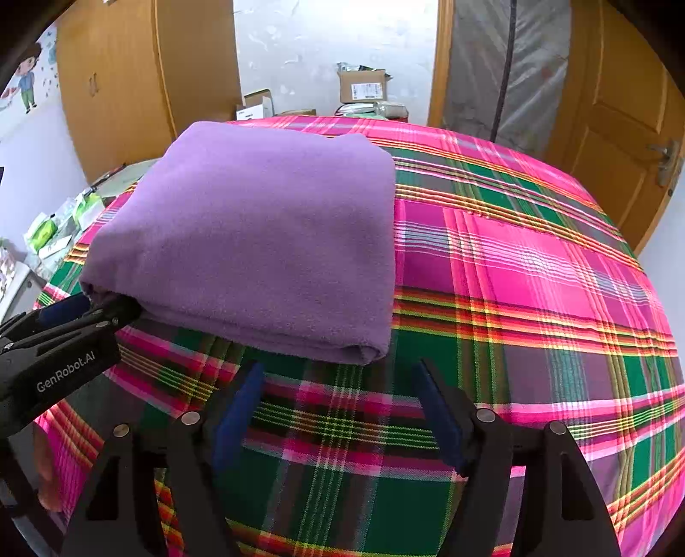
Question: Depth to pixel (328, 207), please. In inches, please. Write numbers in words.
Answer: Six inches.

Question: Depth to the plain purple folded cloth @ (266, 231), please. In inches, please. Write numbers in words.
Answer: Five inches.

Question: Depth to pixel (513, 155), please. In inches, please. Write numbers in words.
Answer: Fourteen inches.

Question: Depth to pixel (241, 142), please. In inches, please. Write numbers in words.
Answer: Seven inches.

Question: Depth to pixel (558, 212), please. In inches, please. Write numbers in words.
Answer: Nine inches.

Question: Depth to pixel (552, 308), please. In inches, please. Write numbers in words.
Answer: Six inches.

